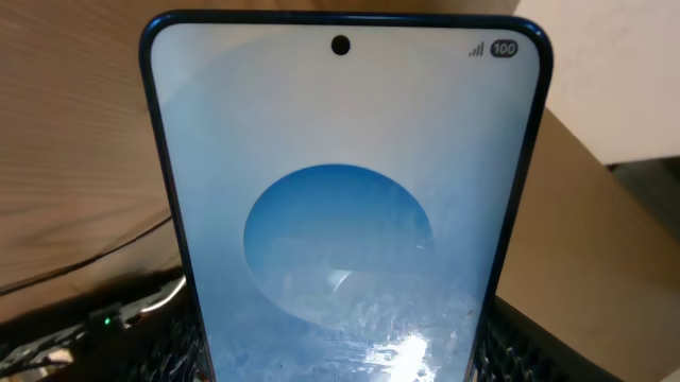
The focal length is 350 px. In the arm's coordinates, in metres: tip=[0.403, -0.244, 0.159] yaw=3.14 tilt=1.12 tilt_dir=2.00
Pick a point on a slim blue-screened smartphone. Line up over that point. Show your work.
Slim blue-screened smartphone: pixel (340, 212)
Spot straight below the gripper: (339, 313)
Error right in the image ≈ 0.017 m
Error up in the image ≈ 0.027 m
Image right, in the arm's axes = (cos(yaw), sin(yaw)) = (cos(3.14), sin(3.14)) = (-1.000, 0.002)
Image up, in the arm's axes = (-sin(yaw), cos(yaw)) = (-0.002, -1.000)
Move = error right × image right + error up × image up = 0.017 × (-1.000, 0.002) + 0.027 × (-0.002, -1.000) = (-0.017, -0.027) m
New position = tip + move = (0.403, -0.244) + (-0.017, -0.027) = (0.386, -0.271) m
Distance to move = √((-0.017)² + (-0.027)²) = 0.032 m
Lined up before the move (within 0.02 m)? 0.032 ≥ 0.02, so no
